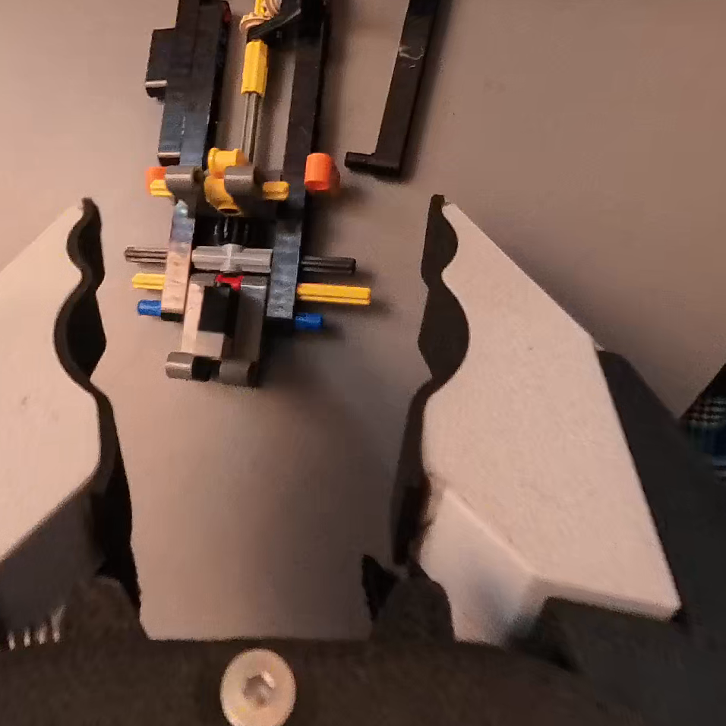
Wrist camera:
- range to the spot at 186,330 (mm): 171
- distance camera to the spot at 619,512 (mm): 76
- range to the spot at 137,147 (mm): 182
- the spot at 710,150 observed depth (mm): 173
